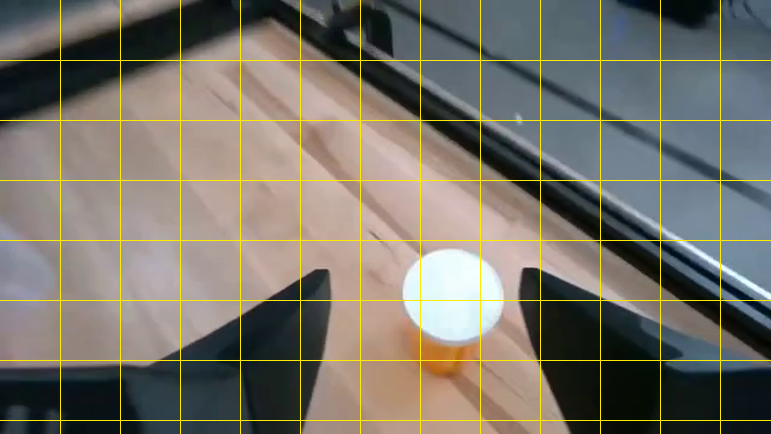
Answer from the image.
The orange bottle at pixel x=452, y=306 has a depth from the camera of 7 inches.
